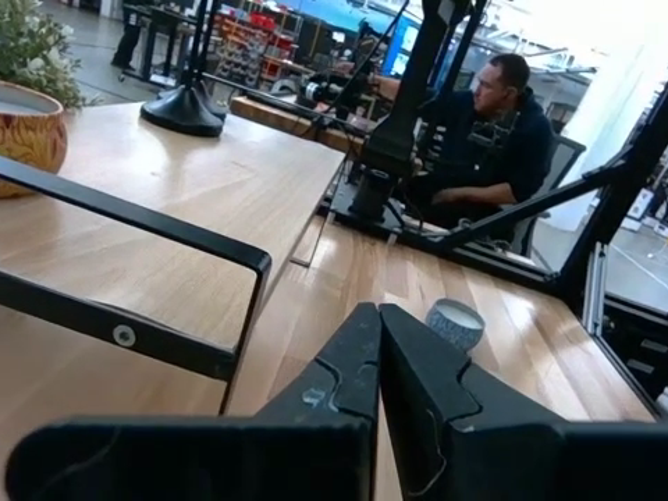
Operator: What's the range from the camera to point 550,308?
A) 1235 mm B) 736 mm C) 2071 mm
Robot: B)
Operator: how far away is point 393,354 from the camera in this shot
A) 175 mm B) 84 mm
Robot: B)
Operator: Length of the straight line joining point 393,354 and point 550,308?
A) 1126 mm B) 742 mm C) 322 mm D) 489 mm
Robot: B)
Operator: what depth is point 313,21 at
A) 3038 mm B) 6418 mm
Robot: A)
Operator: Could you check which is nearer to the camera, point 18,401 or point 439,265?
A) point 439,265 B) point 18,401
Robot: B)
